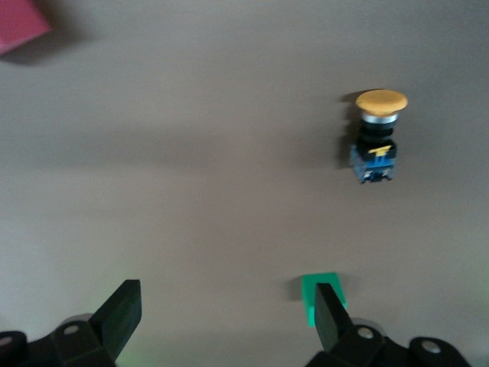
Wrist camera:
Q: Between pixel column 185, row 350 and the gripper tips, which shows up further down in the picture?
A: Pixel column 185, row 350 is further down in the picture.
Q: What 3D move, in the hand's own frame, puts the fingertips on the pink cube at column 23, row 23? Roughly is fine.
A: You'd move 5 inches to the left, 6 inches up and 2 inches forward.
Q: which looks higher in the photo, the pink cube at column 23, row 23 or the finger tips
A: In the photo, the pink cube at column 23, row 23 appears higher than the finger tips.
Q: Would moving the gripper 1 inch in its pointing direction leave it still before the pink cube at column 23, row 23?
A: Yes
